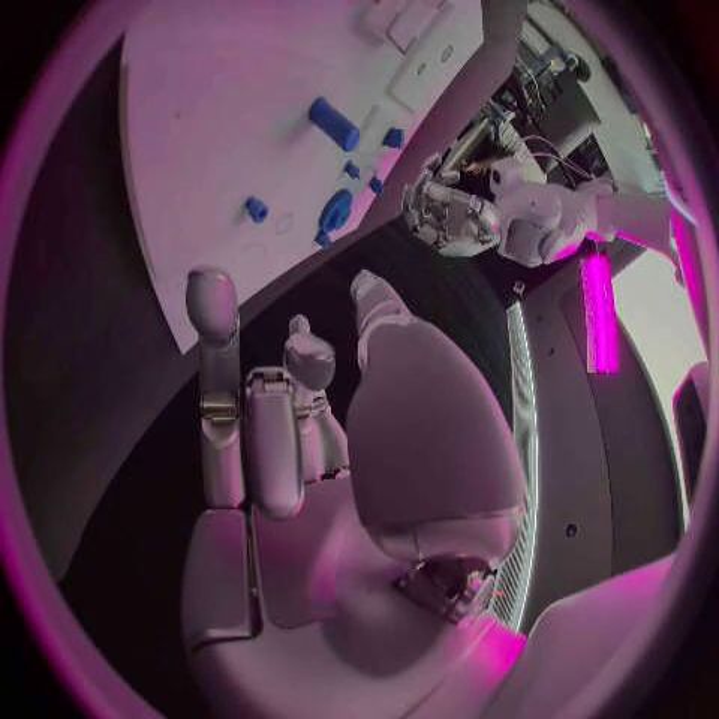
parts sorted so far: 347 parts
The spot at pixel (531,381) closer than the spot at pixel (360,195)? Nope
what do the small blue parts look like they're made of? they look like they're made of plastic.
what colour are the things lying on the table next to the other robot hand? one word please blue
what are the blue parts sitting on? a pale, flat tabletop
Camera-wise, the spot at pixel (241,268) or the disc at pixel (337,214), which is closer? The spot at pixel (241,268) is the nearer one.
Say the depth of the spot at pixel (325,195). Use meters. Looks like 0.220 metres.
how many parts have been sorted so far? 347 parts
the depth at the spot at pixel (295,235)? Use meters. 0.234 metres from the camera.
